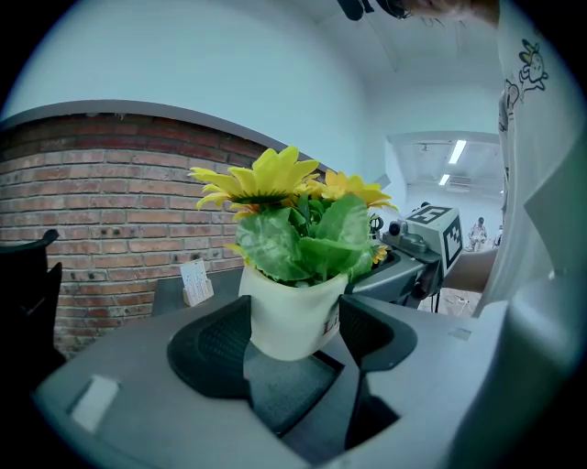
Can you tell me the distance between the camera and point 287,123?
23.47 inches

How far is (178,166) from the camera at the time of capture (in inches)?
16.86

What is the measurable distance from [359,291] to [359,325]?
3.7 centimetres

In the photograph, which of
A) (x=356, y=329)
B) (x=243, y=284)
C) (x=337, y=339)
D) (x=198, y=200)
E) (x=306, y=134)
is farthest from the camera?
(x=306, y=134)

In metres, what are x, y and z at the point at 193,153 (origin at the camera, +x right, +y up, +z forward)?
(-0.416, 0.329, 0.458)

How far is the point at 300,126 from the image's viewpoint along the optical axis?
2.137 ft

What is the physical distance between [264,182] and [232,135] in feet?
2.293

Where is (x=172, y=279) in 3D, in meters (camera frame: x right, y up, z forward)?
(-0.509, -0.201, 0.458)

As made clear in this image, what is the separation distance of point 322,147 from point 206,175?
920mm

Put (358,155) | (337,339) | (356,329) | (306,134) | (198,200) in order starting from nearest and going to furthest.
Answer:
(356,329) < (337,339) < (198,200) < (306,134) < (358,155)

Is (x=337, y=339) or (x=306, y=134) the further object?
(x=306, y=134)

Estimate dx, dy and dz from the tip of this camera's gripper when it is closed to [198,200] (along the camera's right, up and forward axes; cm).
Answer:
(-41.1, 18.9, 40.2)

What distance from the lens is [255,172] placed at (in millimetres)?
68

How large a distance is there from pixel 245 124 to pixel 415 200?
4.755m

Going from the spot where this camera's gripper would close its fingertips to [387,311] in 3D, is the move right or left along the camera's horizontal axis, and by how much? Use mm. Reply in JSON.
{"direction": "right", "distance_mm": 37}

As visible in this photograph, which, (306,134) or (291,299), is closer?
(291,299)

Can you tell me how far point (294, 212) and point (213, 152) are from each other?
652mm

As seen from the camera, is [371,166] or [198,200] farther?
[371,166]

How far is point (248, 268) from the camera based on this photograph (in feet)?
0.277

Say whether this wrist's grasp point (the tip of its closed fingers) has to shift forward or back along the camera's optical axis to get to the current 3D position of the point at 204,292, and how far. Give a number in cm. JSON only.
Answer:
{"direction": "forward", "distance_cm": 30.1}

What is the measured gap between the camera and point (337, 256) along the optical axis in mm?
76

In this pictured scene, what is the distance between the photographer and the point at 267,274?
7.7 cm

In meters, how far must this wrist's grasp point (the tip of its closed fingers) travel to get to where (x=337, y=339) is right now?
0.340

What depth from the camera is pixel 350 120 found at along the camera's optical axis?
2.941 ft

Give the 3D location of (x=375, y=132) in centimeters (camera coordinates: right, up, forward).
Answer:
(89.2, 109.8, 119.9)

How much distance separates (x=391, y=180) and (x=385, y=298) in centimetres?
189.4

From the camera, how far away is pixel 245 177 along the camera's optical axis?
6.8 centimetres
